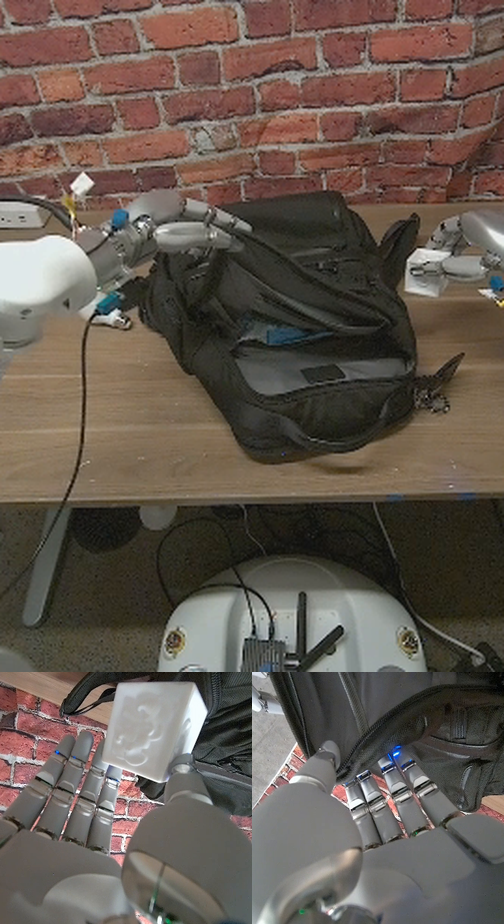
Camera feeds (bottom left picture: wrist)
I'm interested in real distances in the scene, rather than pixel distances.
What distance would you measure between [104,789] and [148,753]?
4.4 centimetres

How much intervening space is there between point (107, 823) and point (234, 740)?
14.7cm

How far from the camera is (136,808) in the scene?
68.4 cm

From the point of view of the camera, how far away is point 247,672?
0.425 ft

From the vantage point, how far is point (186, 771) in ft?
0.324

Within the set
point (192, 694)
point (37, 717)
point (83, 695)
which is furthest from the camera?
point (37, 717)

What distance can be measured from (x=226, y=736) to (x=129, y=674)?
7.42 inches

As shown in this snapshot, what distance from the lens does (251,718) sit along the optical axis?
0.168 meters

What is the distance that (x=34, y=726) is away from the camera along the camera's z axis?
17.50 inches

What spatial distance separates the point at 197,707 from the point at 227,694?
0.059 metres

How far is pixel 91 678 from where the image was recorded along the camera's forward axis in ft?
0.965

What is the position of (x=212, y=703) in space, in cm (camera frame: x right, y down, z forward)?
(6.8, -7.1, 15.4)

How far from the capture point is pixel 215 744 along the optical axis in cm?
19.8

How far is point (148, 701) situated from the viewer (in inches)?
4.15

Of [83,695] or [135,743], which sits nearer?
[135,743]

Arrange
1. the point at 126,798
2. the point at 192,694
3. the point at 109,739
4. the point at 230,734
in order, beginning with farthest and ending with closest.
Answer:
1. the point at 126,798
2. the point at 230,734
3. the point at 109,739
4. the point at 192,694

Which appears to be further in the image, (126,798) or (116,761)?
(126,798)

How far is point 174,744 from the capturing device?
0.102 metres

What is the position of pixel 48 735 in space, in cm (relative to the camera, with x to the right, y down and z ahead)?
(-23.4, -17.6, 47.5)

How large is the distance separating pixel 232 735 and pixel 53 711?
0.478m

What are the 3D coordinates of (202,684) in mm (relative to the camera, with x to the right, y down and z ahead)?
(58, -83, 149)

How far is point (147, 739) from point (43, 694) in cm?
46.7

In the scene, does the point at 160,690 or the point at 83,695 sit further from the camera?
the point at 83,695
